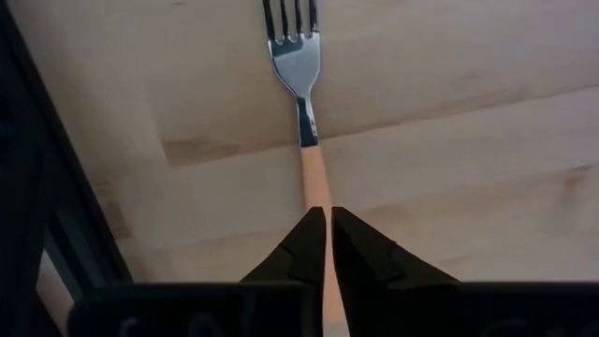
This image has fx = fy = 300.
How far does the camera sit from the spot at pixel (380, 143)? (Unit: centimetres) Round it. about 17 cm
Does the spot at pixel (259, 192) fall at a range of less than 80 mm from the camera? no
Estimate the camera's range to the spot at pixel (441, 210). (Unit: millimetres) about 185 mm
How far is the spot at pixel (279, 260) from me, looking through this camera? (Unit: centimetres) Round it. about 7 cm
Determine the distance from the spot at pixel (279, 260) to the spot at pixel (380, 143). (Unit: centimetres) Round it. about 12 cm
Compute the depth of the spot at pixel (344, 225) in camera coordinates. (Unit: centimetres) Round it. about 9 cm
